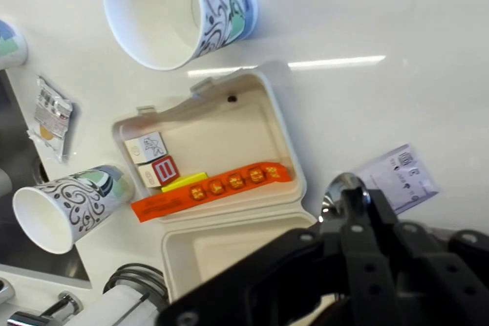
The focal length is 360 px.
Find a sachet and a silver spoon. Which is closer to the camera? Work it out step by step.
Sachet: at (400, 178), depth ≈ 35.6 cm
Silver spoon: at (332, 198), depth ≈ 17.6 cm
Depths: 17.6 < 35.6
Closer: silver spoon
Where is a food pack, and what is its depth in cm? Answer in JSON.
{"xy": [236, 182], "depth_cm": 41.5}
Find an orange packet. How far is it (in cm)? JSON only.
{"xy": [215, 188], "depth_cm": 42.7}
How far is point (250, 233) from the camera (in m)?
0.446
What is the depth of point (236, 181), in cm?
41.5
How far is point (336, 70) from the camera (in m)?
0.342
